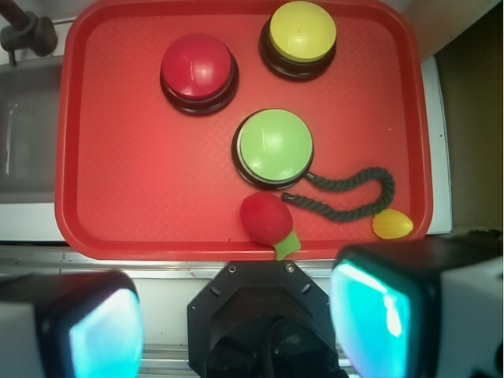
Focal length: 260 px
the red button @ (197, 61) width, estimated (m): 0.071
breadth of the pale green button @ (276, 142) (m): 0.073
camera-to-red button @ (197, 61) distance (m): 0.255
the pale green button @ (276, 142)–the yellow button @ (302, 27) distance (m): 0.125
